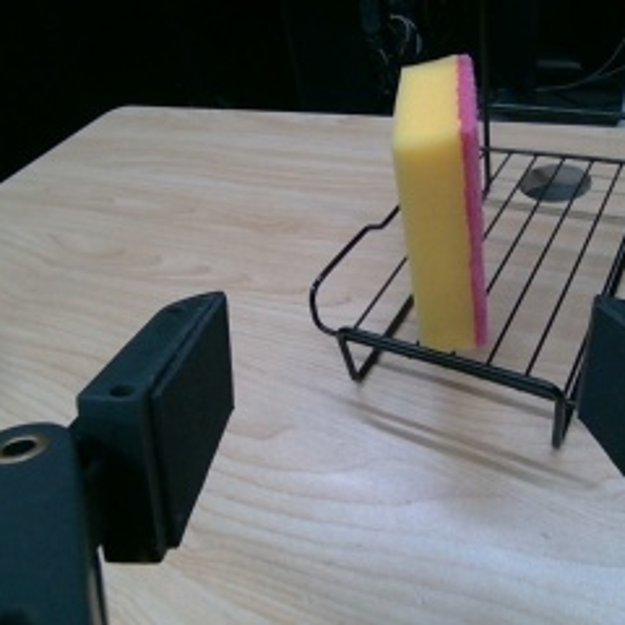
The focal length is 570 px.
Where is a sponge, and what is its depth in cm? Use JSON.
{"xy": [436, 144], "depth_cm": 19.4}
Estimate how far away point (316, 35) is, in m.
1.479
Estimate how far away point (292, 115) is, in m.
0.578
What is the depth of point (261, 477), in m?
0.277
